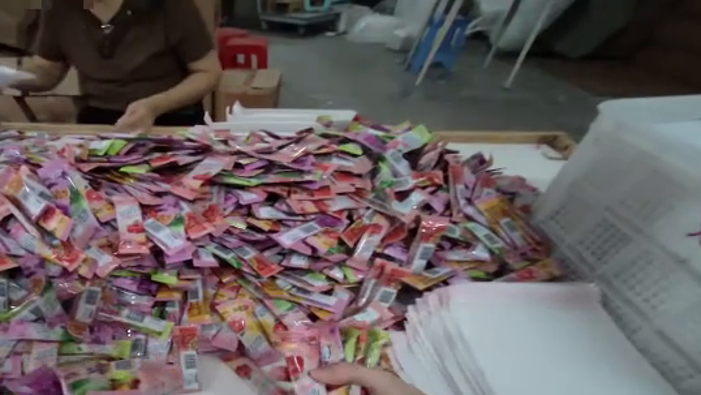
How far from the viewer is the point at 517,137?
1324 mm

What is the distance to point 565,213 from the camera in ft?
2.32

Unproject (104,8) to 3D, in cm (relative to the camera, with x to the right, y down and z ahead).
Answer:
(-59.1, -60.2, 105.0)

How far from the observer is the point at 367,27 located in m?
5.43

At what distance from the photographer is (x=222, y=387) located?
1.390 ft

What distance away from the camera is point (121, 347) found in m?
0.40

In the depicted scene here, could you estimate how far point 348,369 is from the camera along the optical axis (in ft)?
0.97

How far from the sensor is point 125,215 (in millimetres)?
441

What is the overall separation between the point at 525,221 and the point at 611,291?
0.547 ft

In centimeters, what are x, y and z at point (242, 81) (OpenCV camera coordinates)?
(-69.3, -93.3, 283.0)

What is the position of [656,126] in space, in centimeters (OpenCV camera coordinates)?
(28.8, -7.7, 60.0)

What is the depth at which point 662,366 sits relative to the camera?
0.53 metres

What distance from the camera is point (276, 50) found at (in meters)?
5.51
